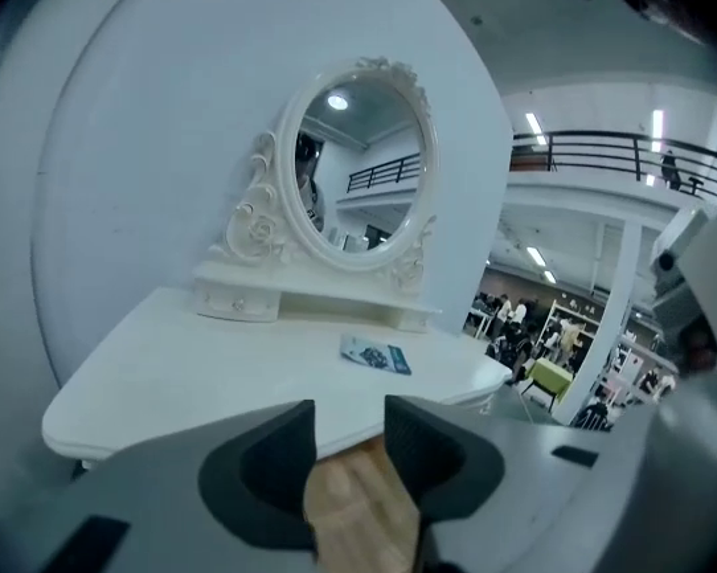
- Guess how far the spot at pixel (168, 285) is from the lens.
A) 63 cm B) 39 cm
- B
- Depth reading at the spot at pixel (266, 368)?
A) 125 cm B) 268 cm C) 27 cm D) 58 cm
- C
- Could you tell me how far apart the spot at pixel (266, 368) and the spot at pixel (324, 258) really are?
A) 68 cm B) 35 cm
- B
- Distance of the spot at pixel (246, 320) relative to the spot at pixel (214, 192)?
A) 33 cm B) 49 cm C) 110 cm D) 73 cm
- A
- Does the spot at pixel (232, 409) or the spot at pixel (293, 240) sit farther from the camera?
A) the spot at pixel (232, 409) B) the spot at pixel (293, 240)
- B
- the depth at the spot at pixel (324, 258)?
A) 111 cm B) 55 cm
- B
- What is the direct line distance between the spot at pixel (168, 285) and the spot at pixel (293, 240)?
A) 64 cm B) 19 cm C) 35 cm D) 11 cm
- C
